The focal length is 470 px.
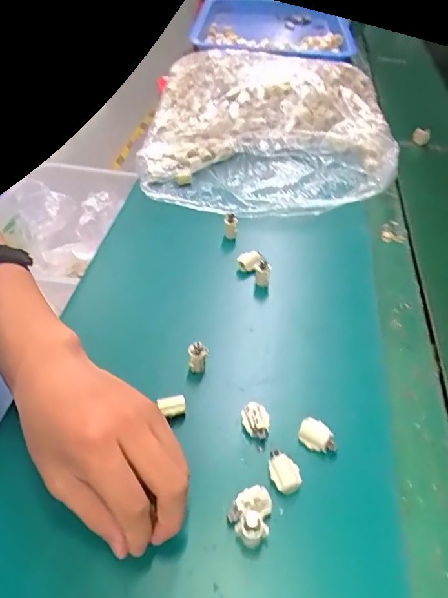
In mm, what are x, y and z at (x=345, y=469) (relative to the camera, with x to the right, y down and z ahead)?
(90, 127, 347)

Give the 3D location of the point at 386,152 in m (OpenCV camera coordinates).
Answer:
(0.212, -0.191, 0.608)

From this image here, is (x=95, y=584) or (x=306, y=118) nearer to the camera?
(x=95, y=584)

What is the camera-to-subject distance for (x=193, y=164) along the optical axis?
64.4 cm

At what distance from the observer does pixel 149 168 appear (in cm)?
59.4

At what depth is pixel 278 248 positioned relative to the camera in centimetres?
68.6

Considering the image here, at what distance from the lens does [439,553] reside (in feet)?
0.982

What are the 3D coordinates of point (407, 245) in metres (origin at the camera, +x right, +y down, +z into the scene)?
(0.213, -0.063, 0.542)

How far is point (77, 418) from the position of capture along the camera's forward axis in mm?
273

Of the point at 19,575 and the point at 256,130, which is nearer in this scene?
the point at 19,575

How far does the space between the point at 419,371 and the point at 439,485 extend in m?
0.106

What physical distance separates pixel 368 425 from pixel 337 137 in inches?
17.86

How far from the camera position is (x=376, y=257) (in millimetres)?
538

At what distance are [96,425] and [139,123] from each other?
231.8 cm

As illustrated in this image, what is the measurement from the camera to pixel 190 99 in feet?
2.311

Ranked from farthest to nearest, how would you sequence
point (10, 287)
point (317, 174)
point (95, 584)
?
point (317, 174)
point (10, 287)
point (95, 584)

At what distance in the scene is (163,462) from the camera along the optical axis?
0.276 meters

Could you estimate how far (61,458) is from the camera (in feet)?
0.904

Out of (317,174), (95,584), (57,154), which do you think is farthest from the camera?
(57,154)

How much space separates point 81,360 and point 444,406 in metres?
0.289

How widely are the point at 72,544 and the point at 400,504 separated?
0.740ft

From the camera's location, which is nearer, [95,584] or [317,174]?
[95,584]

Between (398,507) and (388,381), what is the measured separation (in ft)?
0.382
